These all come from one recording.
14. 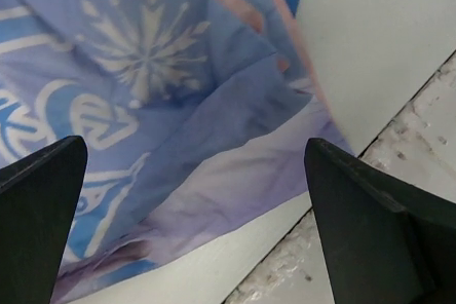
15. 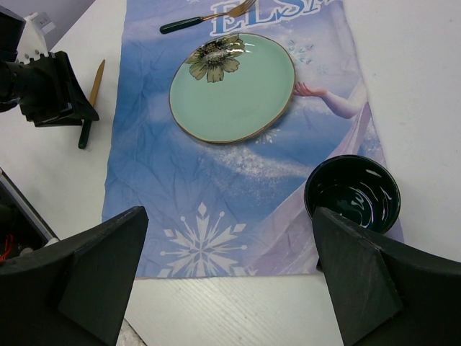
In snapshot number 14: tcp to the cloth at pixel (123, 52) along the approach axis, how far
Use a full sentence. The approach-axis offset between the TCP and the cloth at pixel (123, 52) is 5.8cm.
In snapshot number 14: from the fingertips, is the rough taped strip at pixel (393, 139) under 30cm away Yes
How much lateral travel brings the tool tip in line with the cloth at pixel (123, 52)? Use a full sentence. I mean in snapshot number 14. Compared with the fingertips, the cloth at pixel (123, 52) sits off to the side by 3.6cm left.
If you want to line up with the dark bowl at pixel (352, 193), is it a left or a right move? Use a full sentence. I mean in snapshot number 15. To grasp the dark bowl at pixel (352, 193), the jaws have to slide right.
